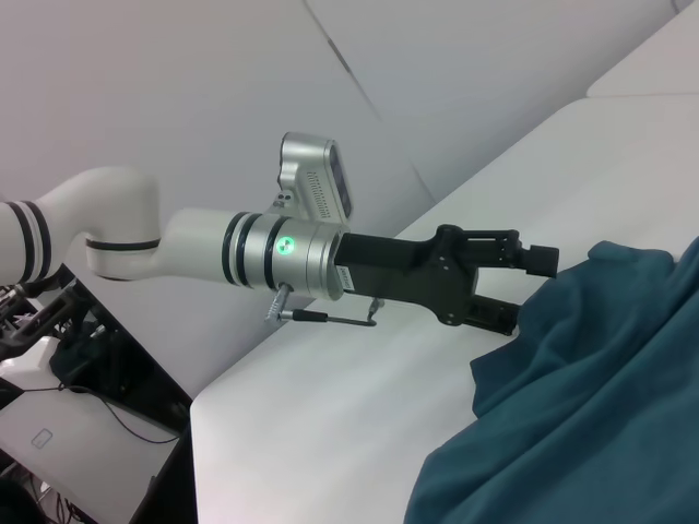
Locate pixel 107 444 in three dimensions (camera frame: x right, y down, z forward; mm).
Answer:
(-667, 485, 1797)

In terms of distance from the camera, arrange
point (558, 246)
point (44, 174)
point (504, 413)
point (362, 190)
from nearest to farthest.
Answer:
point (504, 413)
point (558, 246)
point (44, 174)
point (362, 190)

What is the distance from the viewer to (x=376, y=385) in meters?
0.555

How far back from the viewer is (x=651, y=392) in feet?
1.143

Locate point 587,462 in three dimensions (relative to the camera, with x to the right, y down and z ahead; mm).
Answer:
(119, 102, 343)

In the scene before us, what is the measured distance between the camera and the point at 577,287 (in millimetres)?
468

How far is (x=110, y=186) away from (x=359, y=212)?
0.399 meters

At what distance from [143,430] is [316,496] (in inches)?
57.45

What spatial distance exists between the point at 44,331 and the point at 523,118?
1.163m

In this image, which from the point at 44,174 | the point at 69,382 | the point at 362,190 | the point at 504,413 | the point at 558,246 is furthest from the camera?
the point at 69,382

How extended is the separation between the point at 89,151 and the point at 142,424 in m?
1.250

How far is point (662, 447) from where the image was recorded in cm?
32.1

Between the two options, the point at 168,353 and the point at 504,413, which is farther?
the point at 168,353

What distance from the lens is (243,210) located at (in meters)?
0.797

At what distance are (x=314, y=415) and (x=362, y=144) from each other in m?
0.381

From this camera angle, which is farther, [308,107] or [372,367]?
[308,107]

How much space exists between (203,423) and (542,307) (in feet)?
1.316

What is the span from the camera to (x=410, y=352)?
56.6 cm

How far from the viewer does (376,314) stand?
26.29 inches

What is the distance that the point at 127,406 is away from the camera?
177.8 cm

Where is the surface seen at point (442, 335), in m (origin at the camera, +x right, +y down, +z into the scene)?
(0.073, 0.060, 0.555)

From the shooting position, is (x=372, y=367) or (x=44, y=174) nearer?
(x=372, y=367)

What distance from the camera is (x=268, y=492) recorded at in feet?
1.722
